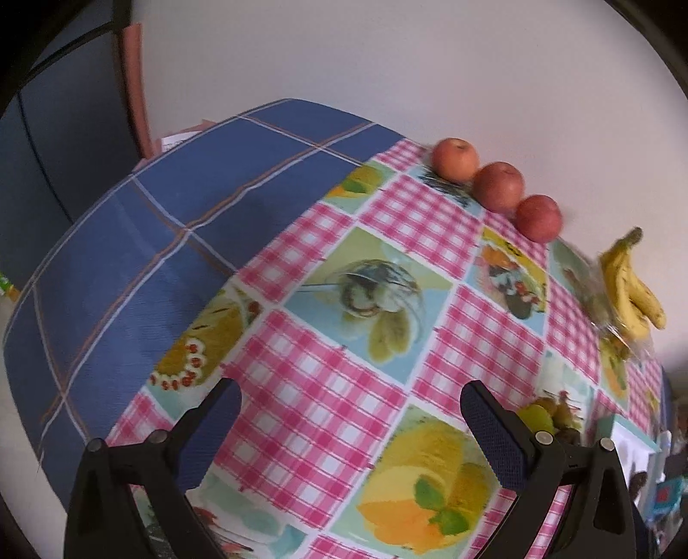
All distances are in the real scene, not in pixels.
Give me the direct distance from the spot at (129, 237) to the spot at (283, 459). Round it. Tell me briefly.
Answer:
28 centimeters or so.
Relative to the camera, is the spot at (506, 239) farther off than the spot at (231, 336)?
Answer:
yes
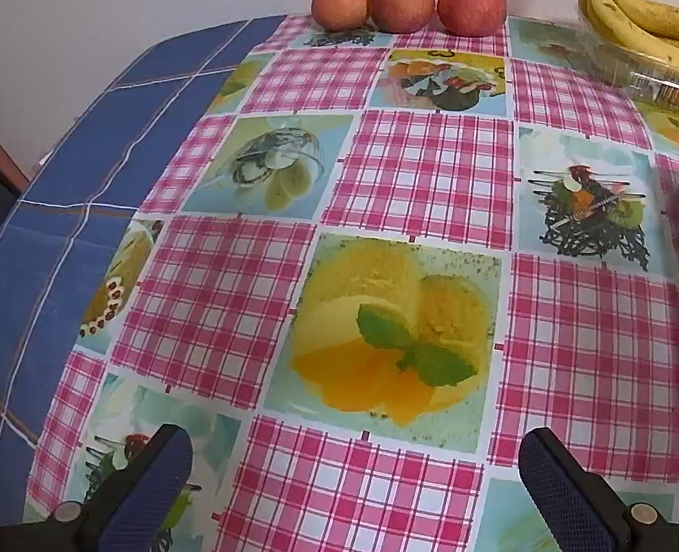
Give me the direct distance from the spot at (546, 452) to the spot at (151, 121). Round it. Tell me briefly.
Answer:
48 centimeters or so.
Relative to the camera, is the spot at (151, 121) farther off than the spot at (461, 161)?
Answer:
yes
